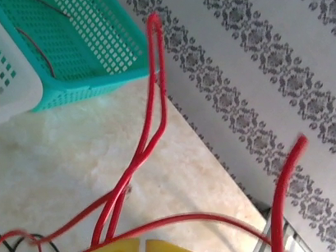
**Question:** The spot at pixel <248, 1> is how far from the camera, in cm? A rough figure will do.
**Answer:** 65 centimetres.

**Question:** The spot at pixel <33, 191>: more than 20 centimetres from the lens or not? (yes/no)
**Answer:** Yes.

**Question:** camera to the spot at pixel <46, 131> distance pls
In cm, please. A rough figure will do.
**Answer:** 45 centimetres.

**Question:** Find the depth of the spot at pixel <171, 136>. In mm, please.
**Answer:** 641 millimetres.

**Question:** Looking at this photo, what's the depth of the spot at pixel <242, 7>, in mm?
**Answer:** 662 millimetres.

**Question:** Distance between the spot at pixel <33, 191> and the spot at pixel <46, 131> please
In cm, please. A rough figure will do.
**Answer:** 10 centimetres.

